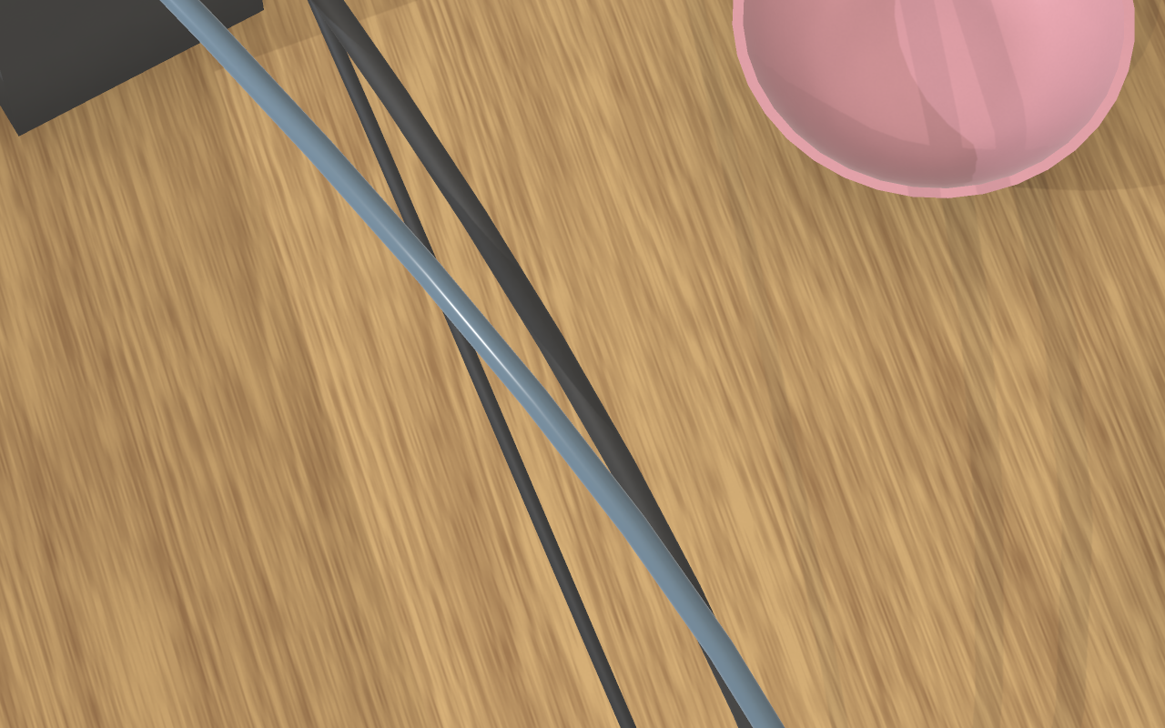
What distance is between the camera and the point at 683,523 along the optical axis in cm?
121.1

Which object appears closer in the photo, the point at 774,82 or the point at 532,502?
the point at 532,502

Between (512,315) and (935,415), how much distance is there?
0.121 metres

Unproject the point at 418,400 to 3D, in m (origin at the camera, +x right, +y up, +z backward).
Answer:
(-0.046, -0.010, -1.226)

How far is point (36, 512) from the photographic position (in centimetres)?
121.3

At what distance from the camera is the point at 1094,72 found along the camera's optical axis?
124.3 cm

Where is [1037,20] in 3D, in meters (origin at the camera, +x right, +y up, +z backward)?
(0.130, 0.098, -1.265)

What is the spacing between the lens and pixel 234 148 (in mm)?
1257

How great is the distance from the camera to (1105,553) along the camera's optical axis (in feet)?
3.957

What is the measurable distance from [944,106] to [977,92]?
0.42 inches

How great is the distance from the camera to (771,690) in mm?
1191

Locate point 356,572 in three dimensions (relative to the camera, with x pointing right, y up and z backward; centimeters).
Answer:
(-6.2, -5.7, -120.6)

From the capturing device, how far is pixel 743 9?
4.069 ft

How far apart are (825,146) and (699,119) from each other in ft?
0.140

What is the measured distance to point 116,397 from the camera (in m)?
1.227

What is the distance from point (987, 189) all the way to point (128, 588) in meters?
0.259

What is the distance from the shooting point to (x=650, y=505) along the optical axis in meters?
0.943

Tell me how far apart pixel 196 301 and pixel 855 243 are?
0.609 ft

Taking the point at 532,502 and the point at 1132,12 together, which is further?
the point at 1132,12

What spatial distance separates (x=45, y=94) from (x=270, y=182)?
0.068 meters
